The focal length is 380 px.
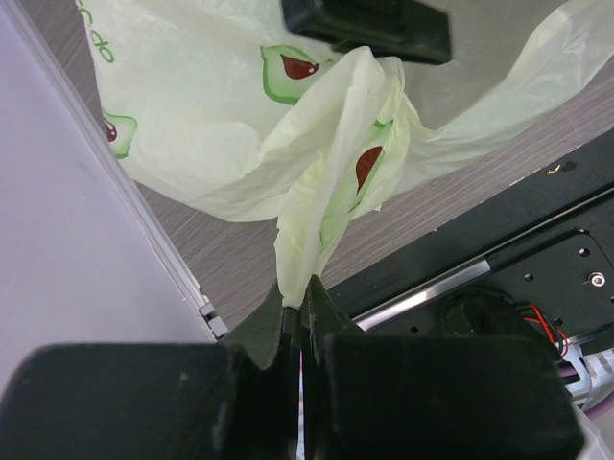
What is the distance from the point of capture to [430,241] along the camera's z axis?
0.32 meters

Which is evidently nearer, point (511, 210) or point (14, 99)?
point (511, 210)

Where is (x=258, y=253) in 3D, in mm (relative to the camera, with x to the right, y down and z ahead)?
(-49, 21, 375)

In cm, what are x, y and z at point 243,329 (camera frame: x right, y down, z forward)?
(-1.5, 2.3, 8.8)

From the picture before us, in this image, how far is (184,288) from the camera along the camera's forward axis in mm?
465

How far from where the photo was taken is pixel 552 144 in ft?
0.88

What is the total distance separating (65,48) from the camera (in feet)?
1.35

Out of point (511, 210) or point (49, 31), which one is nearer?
point (511, 210)

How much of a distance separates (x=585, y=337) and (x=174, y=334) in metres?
0.41

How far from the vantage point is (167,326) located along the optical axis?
17.49 inches

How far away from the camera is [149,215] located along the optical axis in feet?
1.44

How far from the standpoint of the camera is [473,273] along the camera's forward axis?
30.5 cm

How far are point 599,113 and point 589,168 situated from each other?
0.134ft

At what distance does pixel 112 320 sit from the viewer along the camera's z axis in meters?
0.40

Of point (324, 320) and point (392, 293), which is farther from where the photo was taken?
point (392, 293)

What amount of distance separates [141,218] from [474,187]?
15.04 inches

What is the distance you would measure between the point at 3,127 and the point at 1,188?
8.1 centimetres

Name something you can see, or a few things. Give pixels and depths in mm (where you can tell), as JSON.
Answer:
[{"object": "plastic bag", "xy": [331, 206]}, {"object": "black rail", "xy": [499, 260], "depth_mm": 298}]
